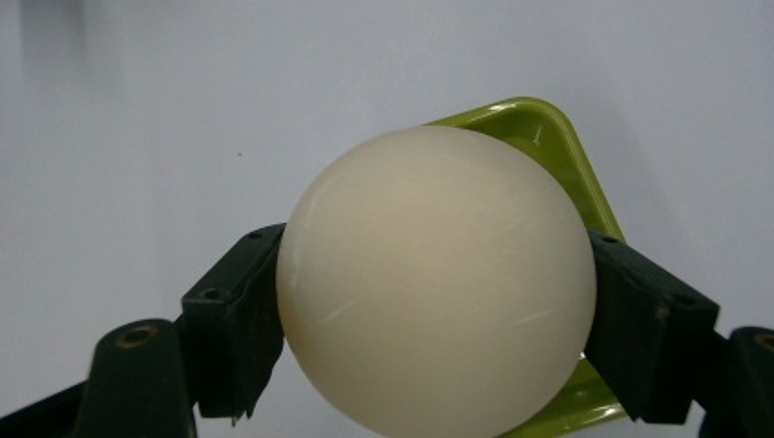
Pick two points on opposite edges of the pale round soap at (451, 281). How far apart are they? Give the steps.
Actual span: about 6.4 cm
Edge pixels: (278, 281), (594, 281)
Apparent span = 594 - 278 = 316 px
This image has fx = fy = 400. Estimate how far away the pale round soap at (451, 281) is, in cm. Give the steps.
Depth = focal length * actual span / apparent span = 400 * 6.4 / 316 = 8.1 cm
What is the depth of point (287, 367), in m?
0.18
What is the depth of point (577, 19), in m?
0.22
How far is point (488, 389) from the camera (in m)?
0.07
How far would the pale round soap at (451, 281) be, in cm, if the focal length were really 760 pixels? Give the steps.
Depth = focal length * actual span / apparent span = 760 * 6.4 / 316 = 15.4 cm
